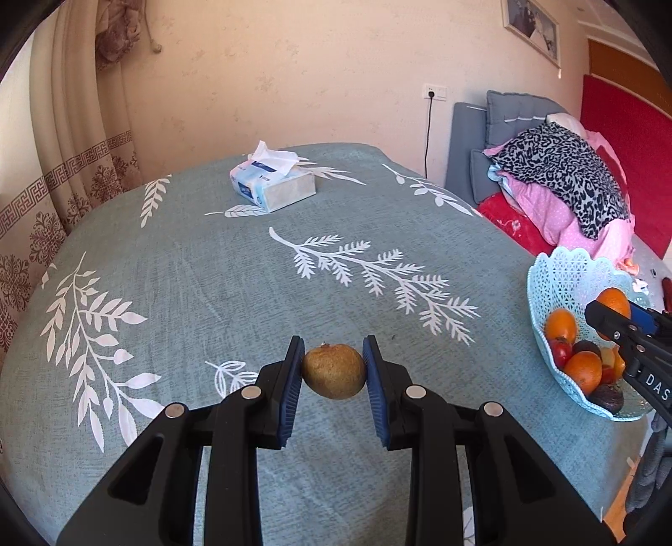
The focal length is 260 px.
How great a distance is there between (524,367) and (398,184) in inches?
14.24

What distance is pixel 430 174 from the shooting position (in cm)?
146.2

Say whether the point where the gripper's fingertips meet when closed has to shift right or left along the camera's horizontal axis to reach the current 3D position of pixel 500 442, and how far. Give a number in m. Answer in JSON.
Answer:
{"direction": "right", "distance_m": 0.045}

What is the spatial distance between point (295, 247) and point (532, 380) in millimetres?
290

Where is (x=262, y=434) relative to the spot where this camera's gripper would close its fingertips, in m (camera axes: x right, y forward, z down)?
(-0.020, -0.068, 0.010)

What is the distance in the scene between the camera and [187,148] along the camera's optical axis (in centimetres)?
89.6

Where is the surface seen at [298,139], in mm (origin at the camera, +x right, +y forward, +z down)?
(-159, 1078, -642)

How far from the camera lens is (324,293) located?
0.25 m

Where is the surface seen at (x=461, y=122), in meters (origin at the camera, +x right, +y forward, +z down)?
(0.770, 1.209, -0.930)

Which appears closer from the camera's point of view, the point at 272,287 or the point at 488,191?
the point at 272,287

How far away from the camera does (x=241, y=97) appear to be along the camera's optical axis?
2.812ft

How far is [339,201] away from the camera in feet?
1.26

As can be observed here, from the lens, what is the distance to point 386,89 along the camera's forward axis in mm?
1037

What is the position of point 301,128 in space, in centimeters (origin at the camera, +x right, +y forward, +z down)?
(-14.3, 104.5, -68.7)

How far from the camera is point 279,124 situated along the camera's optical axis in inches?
39.27

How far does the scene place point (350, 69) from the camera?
0.92 metres

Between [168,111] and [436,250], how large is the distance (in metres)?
1.15

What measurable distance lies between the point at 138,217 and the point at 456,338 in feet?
1.74

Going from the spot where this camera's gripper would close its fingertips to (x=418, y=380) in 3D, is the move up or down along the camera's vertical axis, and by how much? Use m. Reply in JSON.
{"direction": "down", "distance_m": 0.046}

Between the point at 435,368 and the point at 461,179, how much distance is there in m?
1.55

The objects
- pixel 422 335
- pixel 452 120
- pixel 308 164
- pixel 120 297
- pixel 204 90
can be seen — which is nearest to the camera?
pixel 422 335

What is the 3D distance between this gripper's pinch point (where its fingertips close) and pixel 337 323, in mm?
97

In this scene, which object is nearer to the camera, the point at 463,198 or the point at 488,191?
the point at 488,191

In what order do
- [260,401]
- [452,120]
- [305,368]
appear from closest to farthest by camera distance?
[260,401], [305,368], [452,120]

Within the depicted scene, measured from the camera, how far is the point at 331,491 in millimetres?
123

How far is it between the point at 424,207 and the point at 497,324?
0.710ft

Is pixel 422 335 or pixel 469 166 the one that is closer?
pixel 422 335
